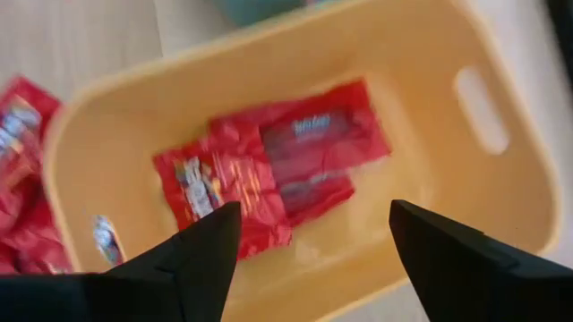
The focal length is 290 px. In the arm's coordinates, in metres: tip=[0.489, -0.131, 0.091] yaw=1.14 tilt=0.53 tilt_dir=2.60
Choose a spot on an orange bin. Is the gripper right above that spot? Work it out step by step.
Orange bin: pixel (470, 173)
Spot straight below the gripper: (295, 212)
Offset right in the picture: about 0.104 m
Offset up in the picture: about 0.023 m
Picture right, in the arm's axes = (cos(yaw), sin(yaw)) = (cos(1.14), sin(1.14)) = (0.418, 0.909)
Picture up, in the arm's axes = (-sin(yaw), cos(yaw)) = (-0.909, 0.418)
Move = offset right * picture right + offset up * picture up = 0.104 * (0.418, 0.909) + 0.023 * (-0.909, 0.418) = (0.023, 0.104) m
Target = tip + move = (0.489, -0.131) + (0.023, 0.104) = (0.512, -0.027) m
Distance to move = sqrt(0.023^2 + 0.104^2) = 0.107 m
Lined up (within 0.02 m)? 0.107 >= 0.02, so no
